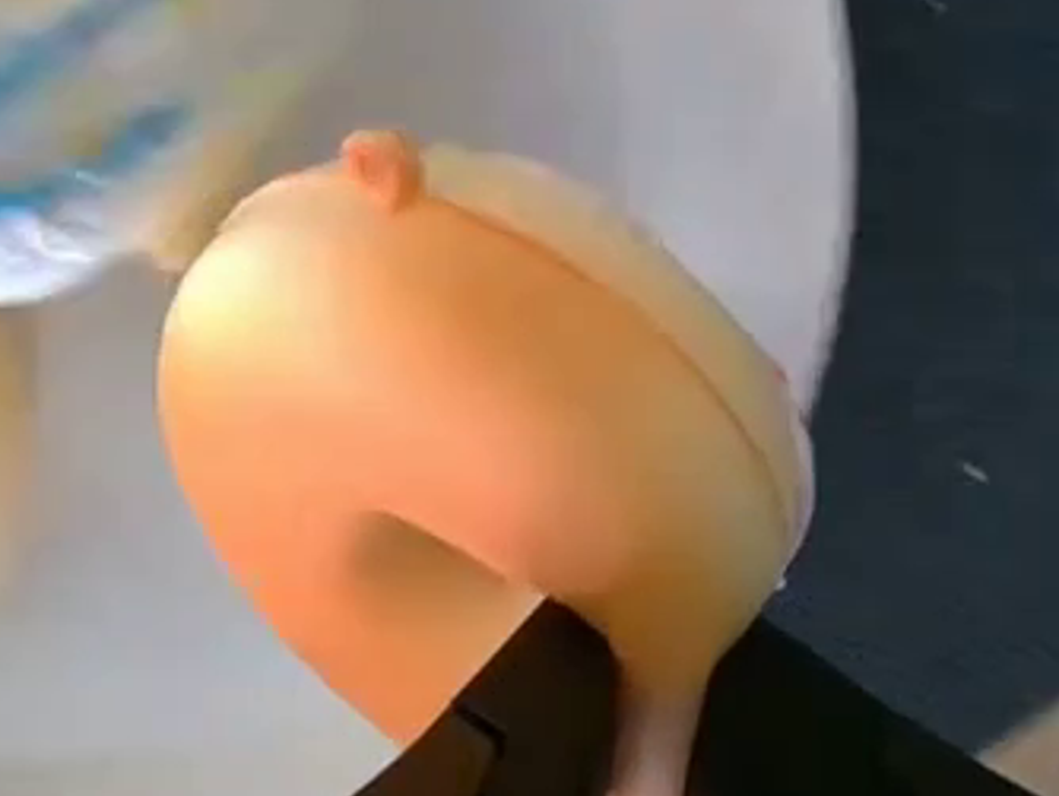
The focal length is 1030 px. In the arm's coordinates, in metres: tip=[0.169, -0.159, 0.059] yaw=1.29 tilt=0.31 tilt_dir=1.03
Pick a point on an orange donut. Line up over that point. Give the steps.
Orange donut: pixel (483, 429)
Spot straight below the gripper: (509, 416)
Gap right in the image ≈ -0.020 m
Gap up in the image ≈ 0.030 m
Image right, in the arm's axes = (cos(yaw), sin(yaw)) = (cos(1.29), sin(1.29)) = (0.277, 0.961)
Image up, in the arm's axes = (-sin(yaw), cos(yaw)) = (-0.961, 0.277)
Move = gap right * image right + gap up * image up = -0.020 * (0.277, 0.961) + 0.030 * (-0.961, 0.277) = (-0.034, -0.011) m
Target = tip + move = (0.169, -0.159) + (-0.034, -0.011) = (0.135, -0.170) m
Length of the move = sqrt((-0.034)^2 + (-0.011)^2) = 0.036 m
Lined up already (within 0.02 m)? 0.036 >= 0.02, so no
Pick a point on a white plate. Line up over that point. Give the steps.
White plate: pixel (604, 36)
Spot straight below the gripper: (509, 416)
Gap right in the image ≈ 0.014 m
Gap up in the image ≈ 0.057 m
Image right, in the arm's axes = (cos(yaw), sin(yaw)) = (cos(1.29), sin(1.29)) = (0.277, 0.961)
Image up, in the arm's axes = (-sin(yaw), cos(yaw)) = (-0.961, 0.277)
Move = gap right * image right + gap up * image up = 0.014 * (0.277, 0.961) + 0.057 * (-0.961, 0.277) = (-0.051, 0.029) m
Target = tip + move = (0.169, -0.159) + (-0.051, 0.029) = (0.118, -0.130) m
Length of the move = sqrt((-0.051)^2 + 0.029^2) = 0.059 m
Lined up already (within 0.02 m)? 0.059 >= 0.02, so no
